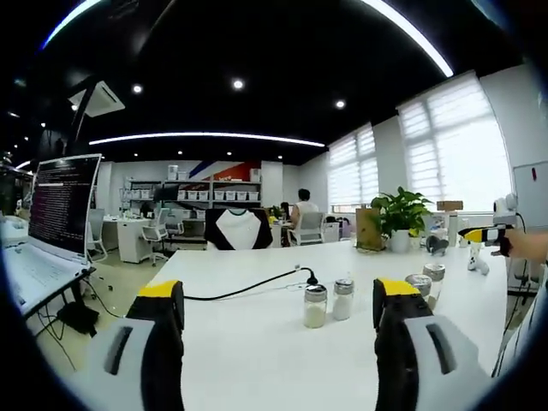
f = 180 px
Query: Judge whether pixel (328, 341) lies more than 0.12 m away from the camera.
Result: Yep.
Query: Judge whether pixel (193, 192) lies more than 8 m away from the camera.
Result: Nope.
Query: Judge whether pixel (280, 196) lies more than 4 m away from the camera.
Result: Yep.
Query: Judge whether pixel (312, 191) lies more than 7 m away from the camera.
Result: Nope.
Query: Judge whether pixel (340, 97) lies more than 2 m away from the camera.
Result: Yep.
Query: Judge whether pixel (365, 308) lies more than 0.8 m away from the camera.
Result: Nope.
